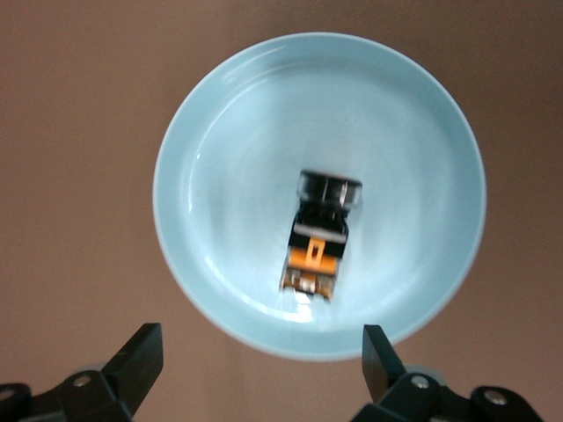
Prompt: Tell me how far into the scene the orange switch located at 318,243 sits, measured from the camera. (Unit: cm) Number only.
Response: 18.0

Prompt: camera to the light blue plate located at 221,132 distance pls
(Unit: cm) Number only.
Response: 20.1

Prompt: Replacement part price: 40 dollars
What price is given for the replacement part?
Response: 40 dollars

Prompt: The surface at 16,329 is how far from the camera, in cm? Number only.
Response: 25.4

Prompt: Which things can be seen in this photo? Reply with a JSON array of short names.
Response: ["light blue plate", "black and orange switch-like part", "black gripper fingers", "brown surface"]

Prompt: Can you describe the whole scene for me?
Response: A round, light blue plate sits on a plain brown surface, seen from above. A small black and orange part that looks like an electrical switch lies on the plate. Two black gripper fingers reach in from the bottom edge of the photo.

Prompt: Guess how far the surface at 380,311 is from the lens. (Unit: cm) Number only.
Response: 21.2

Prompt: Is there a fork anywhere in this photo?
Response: No, there is no fork in the photo.

